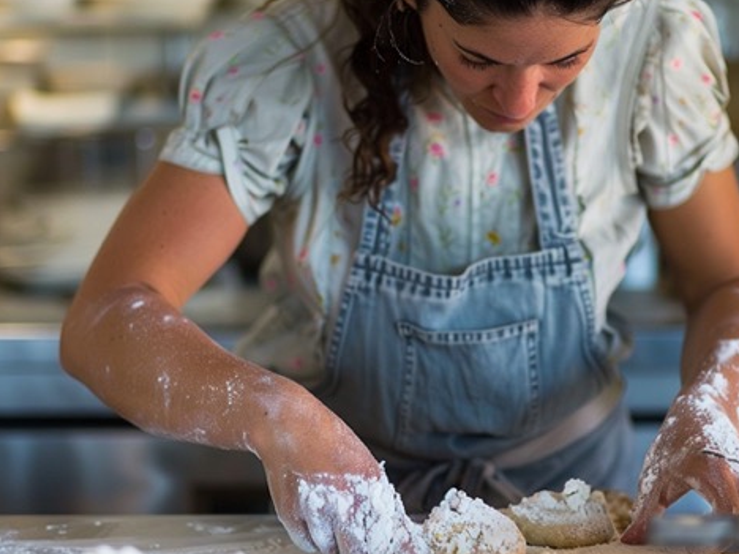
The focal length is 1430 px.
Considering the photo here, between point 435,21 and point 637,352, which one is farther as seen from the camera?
point 637,352

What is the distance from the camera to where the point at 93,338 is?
60.6 inches

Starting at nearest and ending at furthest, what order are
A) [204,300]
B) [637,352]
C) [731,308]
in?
[731,308]
[637,352]
[204,300]

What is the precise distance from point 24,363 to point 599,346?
46.5 inches

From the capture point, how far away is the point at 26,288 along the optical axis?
3.07m

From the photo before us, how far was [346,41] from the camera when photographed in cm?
174

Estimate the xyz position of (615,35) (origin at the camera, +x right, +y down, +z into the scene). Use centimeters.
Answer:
(30, -30, 175)

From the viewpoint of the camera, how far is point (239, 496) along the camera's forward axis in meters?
2.70

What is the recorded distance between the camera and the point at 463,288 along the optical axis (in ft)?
5.71

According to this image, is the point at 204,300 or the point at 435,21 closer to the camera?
the point at 435,21

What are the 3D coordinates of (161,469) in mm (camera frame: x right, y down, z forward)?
(-387, 359, 2660)

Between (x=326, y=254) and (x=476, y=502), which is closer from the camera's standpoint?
(x=476, y=502)

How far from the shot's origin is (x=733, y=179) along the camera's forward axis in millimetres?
1786

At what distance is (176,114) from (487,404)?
66.8 inches

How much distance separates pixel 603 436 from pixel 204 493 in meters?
1.05

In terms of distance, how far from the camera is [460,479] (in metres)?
1.76

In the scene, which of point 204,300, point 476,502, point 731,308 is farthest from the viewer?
point 204,300

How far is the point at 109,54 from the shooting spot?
3306 mm

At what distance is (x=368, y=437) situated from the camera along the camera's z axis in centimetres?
182

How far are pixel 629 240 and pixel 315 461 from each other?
0.63m

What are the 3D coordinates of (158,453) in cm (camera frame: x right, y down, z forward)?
(-39, 33, 265)

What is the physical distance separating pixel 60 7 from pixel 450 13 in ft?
6.41

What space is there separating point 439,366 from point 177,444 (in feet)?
3.23
